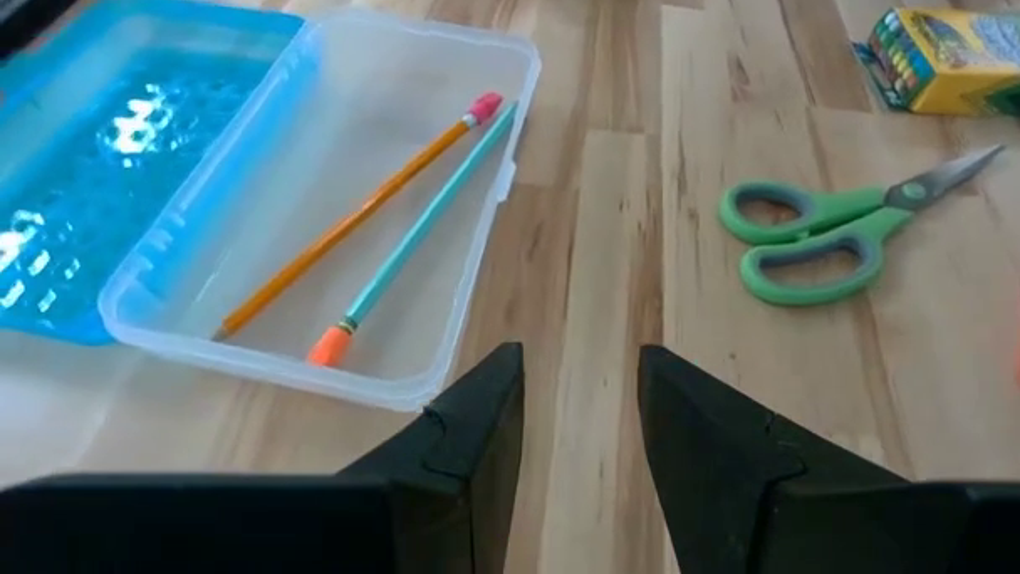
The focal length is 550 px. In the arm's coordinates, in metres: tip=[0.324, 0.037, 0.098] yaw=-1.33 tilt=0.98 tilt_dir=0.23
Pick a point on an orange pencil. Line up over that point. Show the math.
Orange pencil: at (482, 109)
Where the gripper would land: (563, 510)
Offset right in the picture ≈ -0.042 m
Offset up in the picture ≈ 0.209 m
Picture right, in the arm's axes = (cos(yaw), sin(yaw)) = (cos(-1.33), sin(-1.33)) = (0.238, -0.971)
Picture up, in the arm's axes = (-sin(yaw), cos(yaw)) = (0.971, 0.238)
Move = offset right · picture right + offset up · picture up = -0.042 · (0.238, -0.971) + 0.209 · (0.971, 0.238) = (0.193, 0.091) m
New position = tip + move = (0.324, 0.037) + (0.193, 0.091) = (0.517, 0.128) m
Length of the move = √(0.193² + 0.091²) = 0.213 m
Lined up to begin with (within 0.02 m)? 0.213 ≥ 0.02, so no
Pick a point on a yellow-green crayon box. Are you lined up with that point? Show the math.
Yellow-green crayon box: at (957, 62)
Where the gripper would land: (563, 510)
Offset right in the picture ≈ 0.239 m
Offset up in the picture ≈ 0.243 m
Picture right, in the arm's axes = (cos(yaw), sin(yaw)) = (cos(-1.33), sin(-1.33)) = (0.238, -0.971)
Picture up, in the arm's axes = (-sin(yaw), cos(yaw)) = (0.971, 0.238)
Move = offset right · picture right + offset up · picture up = 0.239 · (0.238, -0.971) + 0.243 · (0.971, 0.238) = (0.293, -0.174) m
New position = tip + move = (0.324, 0.037) + (0.293, -0.174) = (0.617, -0.137) m
Length of the move = √(0.293² + (-0.174)²) = 0.341 m
Lined up (within 0.02 m)? 0.341 ≥ 0.02, so no
